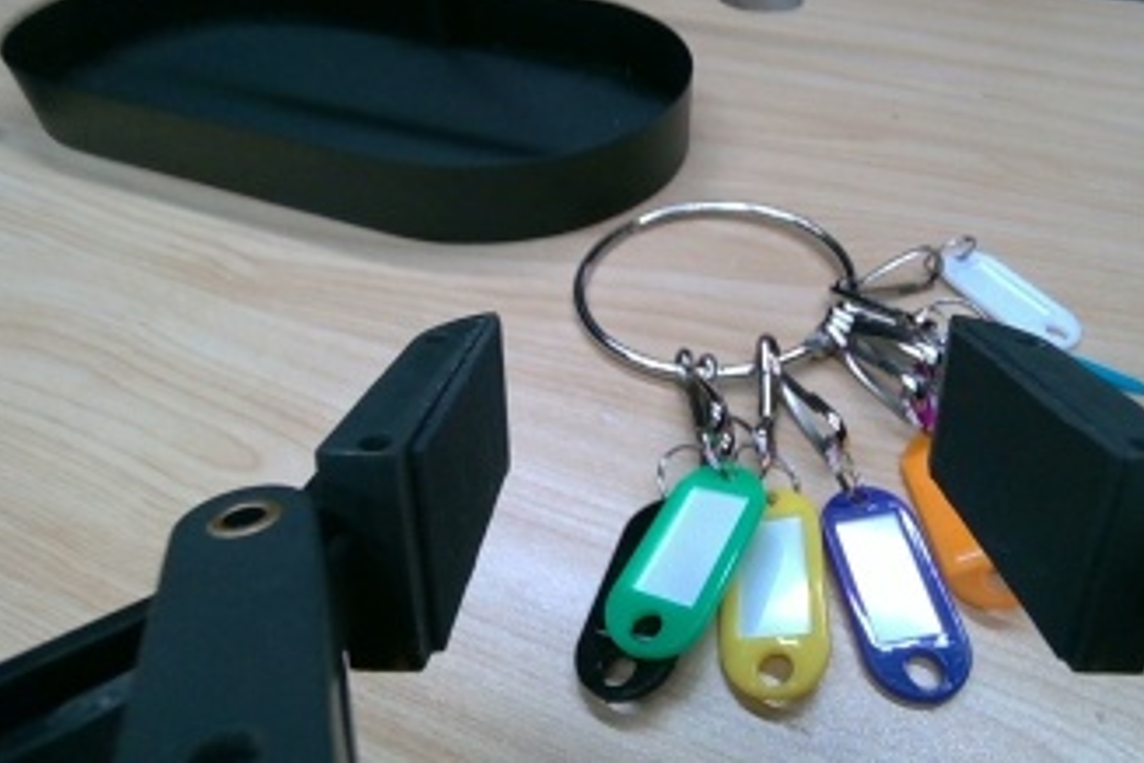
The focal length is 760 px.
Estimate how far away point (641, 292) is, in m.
0.235
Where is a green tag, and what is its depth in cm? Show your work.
Pixel: (669, 589)
Edge pixels: (633, 651), (741, 471)
Size in pixels = sqrt((741 - 633)^2 + (651 - 471)^2) = 210 px
True size: about 4.5 cm
Distance from the camera = focal length * true size / size in pixels = 760 * 4.5 / 210 = 16.3 cm
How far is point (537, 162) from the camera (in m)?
0.237
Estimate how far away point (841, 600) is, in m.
0.160
